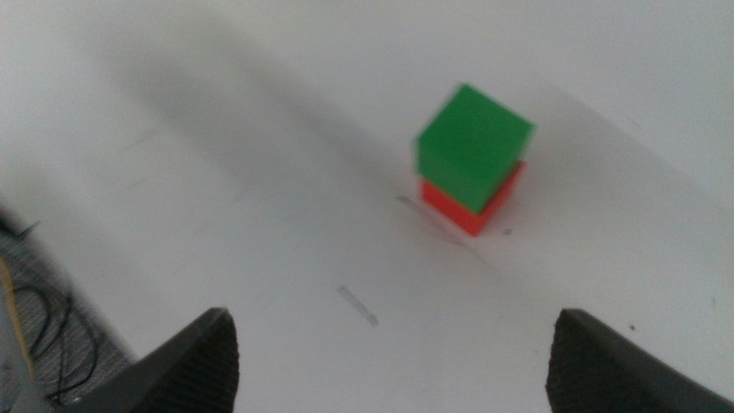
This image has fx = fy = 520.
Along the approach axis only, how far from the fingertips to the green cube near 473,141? 21.2 centimetres ahead.
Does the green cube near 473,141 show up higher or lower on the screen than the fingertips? The green cube near 473,141 is higher in the image.
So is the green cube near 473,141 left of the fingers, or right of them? Hmm, right.
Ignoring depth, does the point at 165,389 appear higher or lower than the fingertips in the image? In the image, the point at 165,389 appears lower than the fingertips.
